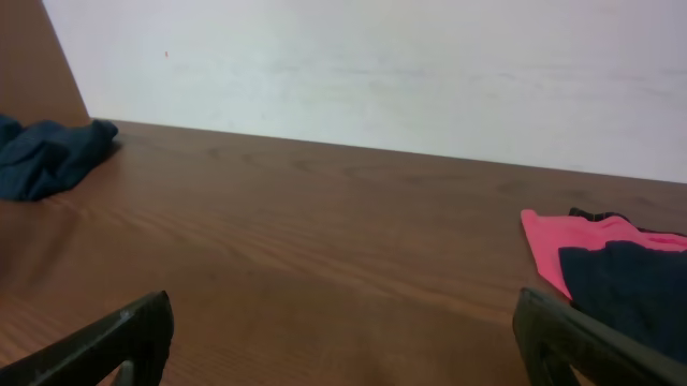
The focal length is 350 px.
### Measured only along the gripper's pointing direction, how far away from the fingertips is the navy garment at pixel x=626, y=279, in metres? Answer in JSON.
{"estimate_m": 0.184}

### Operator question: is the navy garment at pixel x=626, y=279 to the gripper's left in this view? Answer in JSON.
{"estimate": false}

